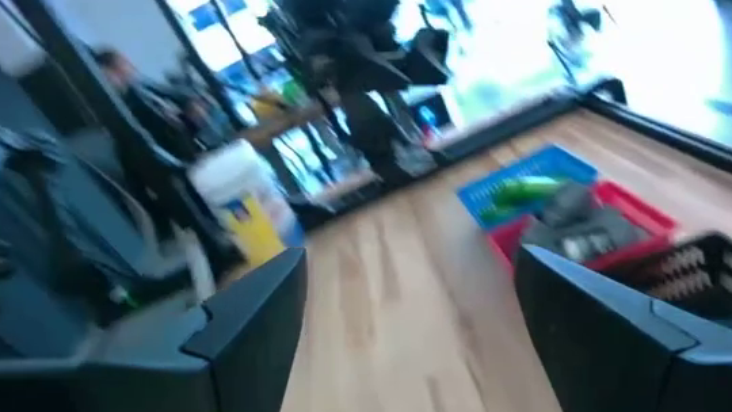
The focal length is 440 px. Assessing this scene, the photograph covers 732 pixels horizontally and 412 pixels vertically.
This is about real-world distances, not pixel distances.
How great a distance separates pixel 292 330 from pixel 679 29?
335.6cm

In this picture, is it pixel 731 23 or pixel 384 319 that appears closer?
pixel 384 319

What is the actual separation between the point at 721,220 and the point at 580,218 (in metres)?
0.149

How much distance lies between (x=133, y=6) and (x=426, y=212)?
12.053 feet

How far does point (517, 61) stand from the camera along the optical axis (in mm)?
3063

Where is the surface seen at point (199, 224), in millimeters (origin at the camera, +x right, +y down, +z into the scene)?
(-298, 33, 799)

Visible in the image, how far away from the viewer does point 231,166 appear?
66.6cm

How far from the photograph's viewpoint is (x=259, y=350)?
75mm

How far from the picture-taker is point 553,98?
801mm

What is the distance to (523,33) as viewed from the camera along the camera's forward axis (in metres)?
3.419

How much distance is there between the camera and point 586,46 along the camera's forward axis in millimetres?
2885

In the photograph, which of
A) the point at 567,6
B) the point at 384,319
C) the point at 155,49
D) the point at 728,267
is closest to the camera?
the point at 728,267

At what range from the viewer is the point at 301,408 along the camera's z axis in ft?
1.599

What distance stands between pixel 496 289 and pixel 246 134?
150.4 cm

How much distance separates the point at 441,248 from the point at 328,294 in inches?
6.90

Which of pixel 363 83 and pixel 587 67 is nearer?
pixel 363 83

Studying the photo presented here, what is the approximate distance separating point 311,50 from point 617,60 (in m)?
2.803

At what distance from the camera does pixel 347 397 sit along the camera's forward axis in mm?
471

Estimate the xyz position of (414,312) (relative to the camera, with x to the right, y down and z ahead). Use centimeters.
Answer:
(5.8, 12.8, 53.3)

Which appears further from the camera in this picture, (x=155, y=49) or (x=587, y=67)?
(x=155, y=49)

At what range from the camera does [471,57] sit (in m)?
3.472

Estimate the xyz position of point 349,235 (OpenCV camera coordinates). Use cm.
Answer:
(-2.9, 5.0, 76.0)

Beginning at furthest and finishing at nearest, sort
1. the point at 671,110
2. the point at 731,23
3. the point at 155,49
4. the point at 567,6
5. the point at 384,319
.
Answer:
the point at 155,49
the point at 567,6
the point at 731,23
the point at 671,110
the point at 384,319
